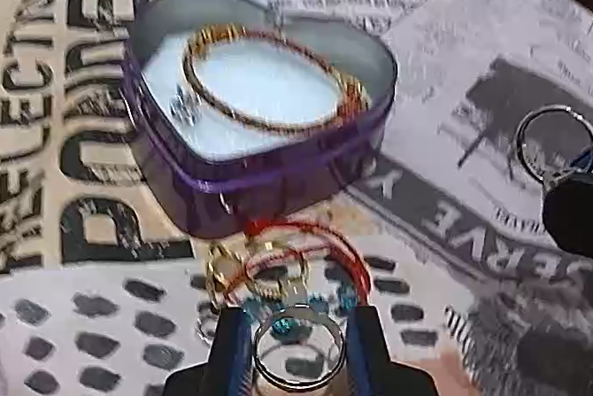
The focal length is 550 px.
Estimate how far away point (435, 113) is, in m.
0.230
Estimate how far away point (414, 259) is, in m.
0.177
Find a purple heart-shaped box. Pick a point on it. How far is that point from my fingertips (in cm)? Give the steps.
Where the fingertips would meet: at (301, 330), depth ≈ 13.1 cm
Purple heart-shaped box: at (209, 198), depth ≈ 15.8 cm
Ahead = object depth − fingertip depth = 15.8 − 13.1 = 2.7 cm
Right of the fingertips ≈ -2.7 cm
Down from the fingertips ≈ -3.2 cm
Distance = √(ahead² + right² + down²) = √(2.7² + (-2.7)² + (-3.2)²) = 5.0 cm
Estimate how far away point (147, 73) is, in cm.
18.0
